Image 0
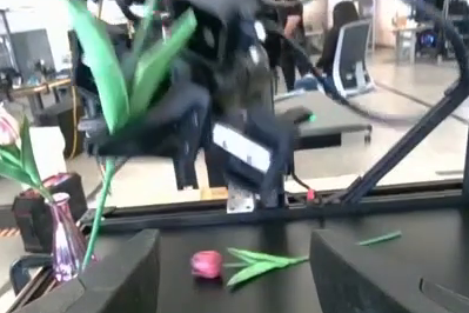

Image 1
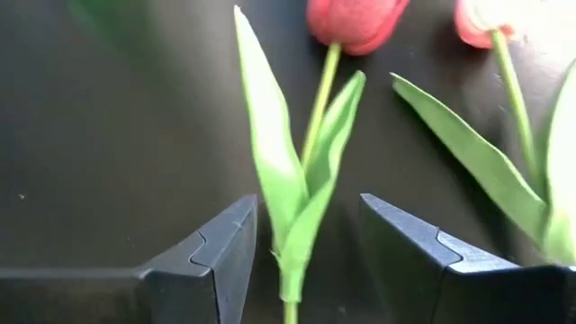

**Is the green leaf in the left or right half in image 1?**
right

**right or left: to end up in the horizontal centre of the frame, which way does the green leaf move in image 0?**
right

